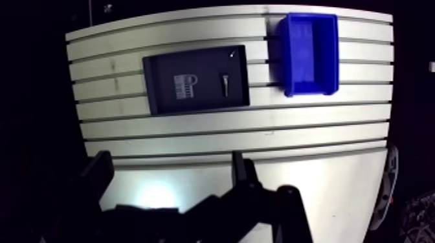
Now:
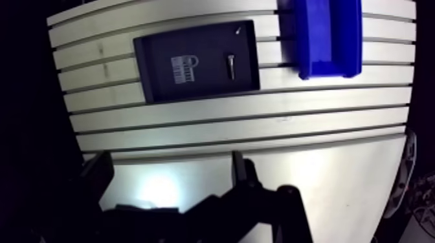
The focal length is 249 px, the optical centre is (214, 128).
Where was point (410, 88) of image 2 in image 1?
[389, 105]
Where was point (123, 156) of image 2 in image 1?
[126, 163]
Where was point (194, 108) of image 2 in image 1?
[192, 121]
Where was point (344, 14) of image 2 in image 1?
[324, 39]
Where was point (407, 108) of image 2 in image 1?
[387, 123]
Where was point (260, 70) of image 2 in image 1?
[250, 88]
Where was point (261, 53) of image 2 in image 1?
[251, 74]
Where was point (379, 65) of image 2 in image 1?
[359, 84]
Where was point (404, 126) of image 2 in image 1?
[385, 141]
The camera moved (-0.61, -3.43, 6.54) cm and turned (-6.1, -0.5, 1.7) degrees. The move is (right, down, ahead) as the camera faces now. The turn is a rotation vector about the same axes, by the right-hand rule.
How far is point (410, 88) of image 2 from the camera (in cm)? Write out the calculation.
In image 1: (389, 105)
Lens distortion: too large to triangulate
Depth by eye ≈ 44.3 cm
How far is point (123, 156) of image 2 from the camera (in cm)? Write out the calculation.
In image 1: (126, 163)
Lens distortion: too large to triangulate
Depth by eye ≈ 53.1 cm
